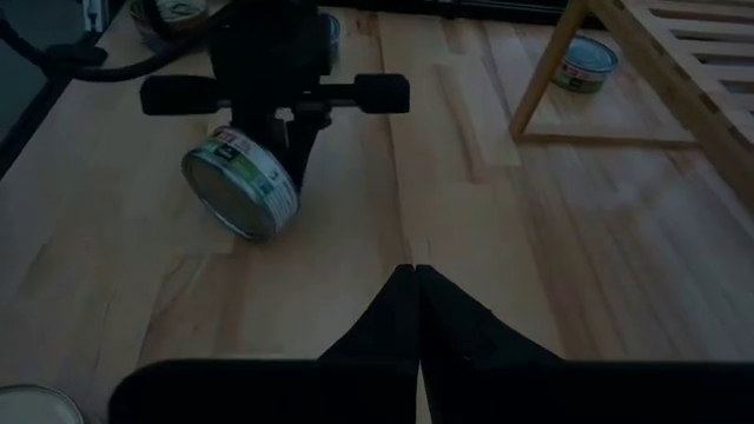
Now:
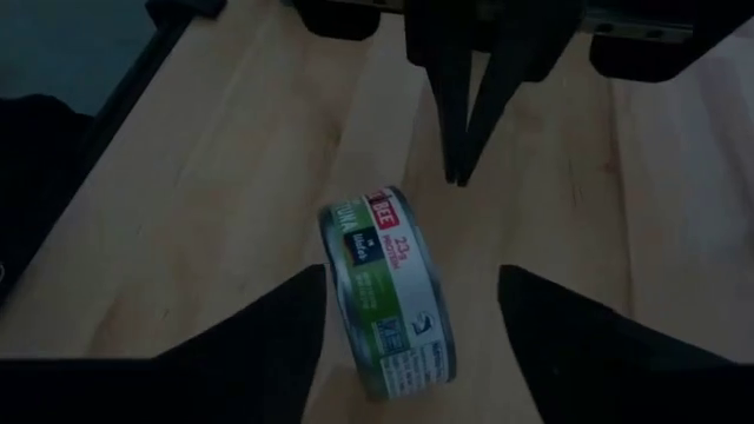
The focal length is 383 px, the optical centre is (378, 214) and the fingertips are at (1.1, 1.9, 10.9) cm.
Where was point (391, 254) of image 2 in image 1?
[242, 150]
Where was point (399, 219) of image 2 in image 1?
[237, 136]
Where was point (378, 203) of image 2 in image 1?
[219, 134]
